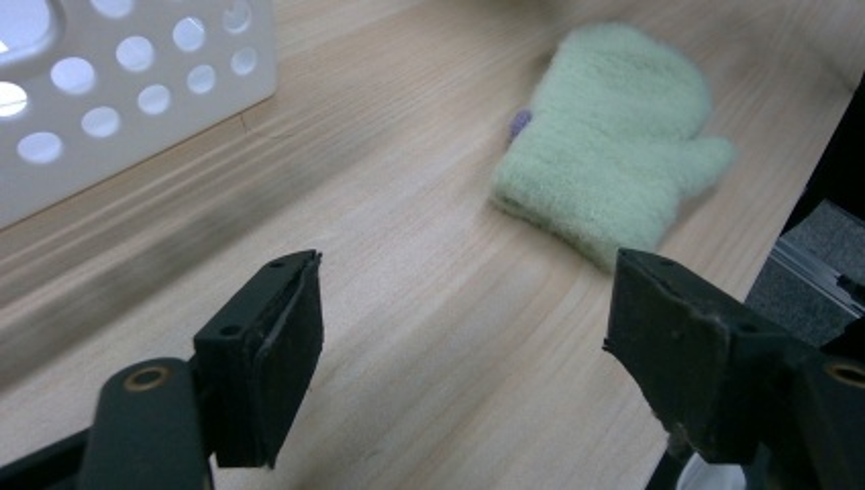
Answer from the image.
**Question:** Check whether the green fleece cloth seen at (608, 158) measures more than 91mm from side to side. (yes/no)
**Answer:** no

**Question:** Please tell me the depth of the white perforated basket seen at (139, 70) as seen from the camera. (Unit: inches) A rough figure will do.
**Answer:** 5in

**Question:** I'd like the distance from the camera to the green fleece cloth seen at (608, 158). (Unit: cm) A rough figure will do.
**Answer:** 15cm

